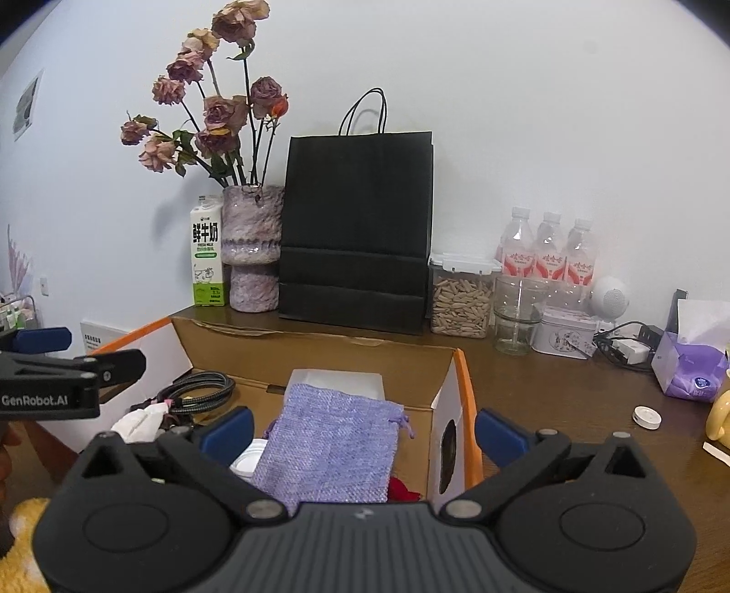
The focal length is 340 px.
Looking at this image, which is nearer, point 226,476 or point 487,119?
point 226,476

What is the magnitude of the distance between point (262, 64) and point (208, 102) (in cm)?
27.8

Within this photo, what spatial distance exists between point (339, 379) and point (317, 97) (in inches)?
23.16

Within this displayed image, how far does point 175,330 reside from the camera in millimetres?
364

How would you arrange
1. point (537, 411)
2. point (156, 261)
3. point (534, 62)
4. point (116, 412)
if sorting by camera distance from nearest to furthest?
point (116, 412)
point (537, 411)
point (534, 62)
point (156, 261)

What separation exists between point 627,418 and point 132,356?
1.570 feet

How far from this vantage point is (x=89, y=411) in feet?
0.39

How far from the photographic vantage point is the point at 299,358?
34.2 cm

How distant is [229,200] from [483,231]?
18.66 inches

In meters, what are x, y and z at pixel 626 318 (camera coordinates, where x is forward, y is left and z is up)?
(0.552, -0.540, 0.023)

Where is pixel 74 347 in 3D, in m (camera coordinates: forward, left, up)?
(1.051, 1.251, -0.075)

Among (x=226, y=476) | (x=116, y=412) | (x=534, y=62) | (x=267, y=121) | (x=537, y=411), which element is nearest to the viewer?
(x=226, y=476)

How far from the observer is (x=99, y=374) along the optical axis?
5.24 inches

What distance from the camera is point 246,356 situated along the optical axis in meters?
0.36

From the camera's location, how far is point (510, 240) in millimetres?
540

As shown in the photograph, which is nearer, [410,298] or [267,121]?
[267,121]

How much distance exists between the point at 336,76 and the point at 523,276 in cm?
53.7

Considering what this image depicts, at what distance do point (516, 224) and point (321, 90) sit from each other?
0.47 meters

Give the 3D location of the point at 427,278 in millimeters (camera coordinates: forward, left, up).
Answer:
(534, -98, 82)

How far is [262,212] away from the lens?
0.56 m

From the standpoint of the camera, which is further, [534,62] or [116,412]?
[534,62]

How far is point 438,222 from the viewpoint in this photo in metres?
0.60

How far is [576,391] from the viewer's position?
1.224 feet
